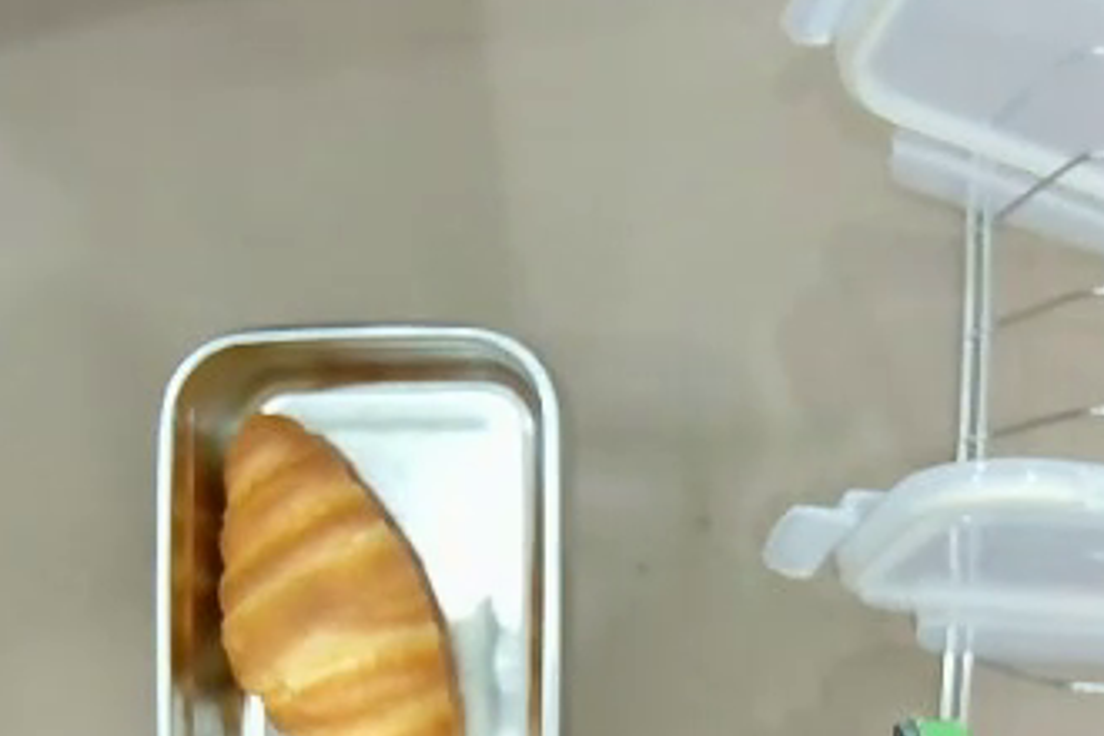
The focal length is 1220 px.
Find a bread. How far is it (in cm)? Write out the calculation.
Location: (336, 637)
Edges: (227, 656), (429, 585)
Size in pixels = √((429 − 227)² + (656 − 585)²) = 214 px
Actual size ≈ 7.0 cm
Depth = focal length × actual size ÷ size in pixels = 1220 × 7.0 ÷ 214 = 39.9 cm
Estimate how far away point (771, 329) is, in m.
0.416
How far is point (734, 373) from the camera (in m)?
0.417
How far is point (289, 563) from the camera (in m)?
0.384
